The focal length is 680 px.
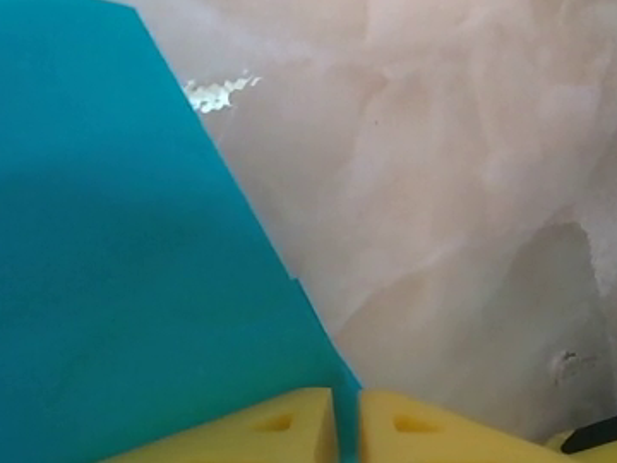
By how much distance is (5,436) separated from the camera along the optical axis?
7.4 cm

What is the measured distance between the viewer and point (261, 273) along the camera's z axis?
0.286ft

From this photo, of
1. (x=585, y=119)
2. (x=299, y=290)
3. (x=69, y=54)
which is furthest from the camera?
(x=585, y=119)

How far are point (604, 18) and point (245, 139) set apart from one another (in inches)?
3.00

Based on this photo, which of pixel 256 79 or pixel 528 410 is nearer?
pixel 256 79

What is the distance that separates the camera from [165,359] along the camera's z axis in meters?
0.082

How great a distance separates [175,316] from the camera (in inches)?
3.22

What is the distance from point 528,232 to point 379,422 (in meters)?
0.051

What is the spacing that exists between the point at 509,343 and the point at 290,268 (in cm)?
4.8

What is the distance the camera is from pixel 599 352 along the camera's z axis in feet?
0.433

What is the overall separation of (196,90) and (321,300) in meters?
0.034

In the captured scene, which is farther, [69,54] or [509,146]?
[509,146]

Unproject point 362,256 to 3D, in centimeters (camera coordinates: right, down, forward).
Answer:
(0.8, 0.3, 9.7)

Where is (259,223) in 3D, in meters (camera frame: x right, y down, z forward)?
(-0.006, -0.001, 0.086)

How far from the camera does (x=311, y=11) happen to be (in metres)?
0.087

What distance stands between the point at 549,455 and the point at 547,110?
0.063 meters

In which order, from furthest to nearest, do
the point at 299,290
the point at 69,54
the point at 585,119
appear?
the point at 585,119
the point at 299,290
the point at 69,54

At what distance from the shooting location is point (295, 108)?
0.287 ft

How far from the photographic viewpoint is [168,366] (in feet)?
0.269

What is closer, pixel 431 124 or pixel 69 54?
pixel 69 54

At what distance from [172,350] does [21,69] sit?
36mm

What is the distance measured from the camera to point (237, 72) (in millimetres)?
82

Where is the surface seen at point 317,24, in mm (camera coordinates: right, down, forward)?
(1, -27, 87)
